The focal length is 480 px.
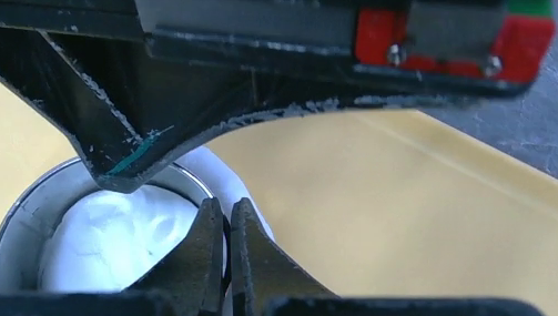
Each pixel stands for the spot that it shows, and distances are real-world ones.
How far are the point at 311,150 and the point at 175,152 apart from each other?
0.286 ft

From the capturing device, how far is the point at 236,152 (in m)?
0.192

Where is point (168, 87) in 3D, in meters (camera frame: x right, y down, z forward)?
(-0.025, -0.016, 0.105)

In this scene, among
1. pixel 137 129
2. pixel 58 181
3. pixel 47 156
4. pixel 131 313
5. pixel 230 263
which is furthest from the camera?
pixel 47 156

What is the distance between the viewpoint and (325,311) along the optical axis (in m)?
0.034

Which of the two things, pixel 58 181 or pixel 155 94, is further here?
pixel 58 181

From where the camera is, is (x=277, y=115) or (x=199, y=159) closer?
(x=277, y=115)

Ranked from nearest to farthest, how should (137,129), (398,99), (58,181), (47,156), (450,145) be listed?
(398,99)
(137,129)
(58,181)
(47,156)
(450,145)

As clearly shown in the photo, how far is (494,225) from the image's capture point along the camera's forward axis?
19.7 centimetres

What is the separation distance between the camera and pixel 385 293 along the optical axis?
0.182 meters

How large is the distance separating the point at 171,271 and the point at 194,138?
0.034 m

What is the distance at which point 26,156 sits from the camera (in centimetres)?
17.9

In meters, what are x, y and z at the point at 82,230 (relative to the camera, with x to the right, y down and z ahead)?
(-0.068, 0.025, 0.159)

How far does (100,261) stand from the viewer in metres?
0.158

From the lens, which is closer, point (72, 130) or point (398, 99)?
point (398, 99)

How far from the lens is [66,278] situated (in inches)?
6.12

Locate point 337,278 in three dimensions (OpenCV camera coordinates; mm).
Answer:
(21, 45, 181)

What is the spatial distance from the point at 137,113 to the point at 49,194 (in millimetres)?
62

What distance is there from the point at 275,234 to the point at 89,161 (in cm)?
7.8

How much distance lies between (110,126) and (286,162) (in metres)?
0.087

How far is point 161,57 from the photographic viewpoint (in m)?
0.066

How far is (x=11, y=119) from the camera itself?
0.183 m
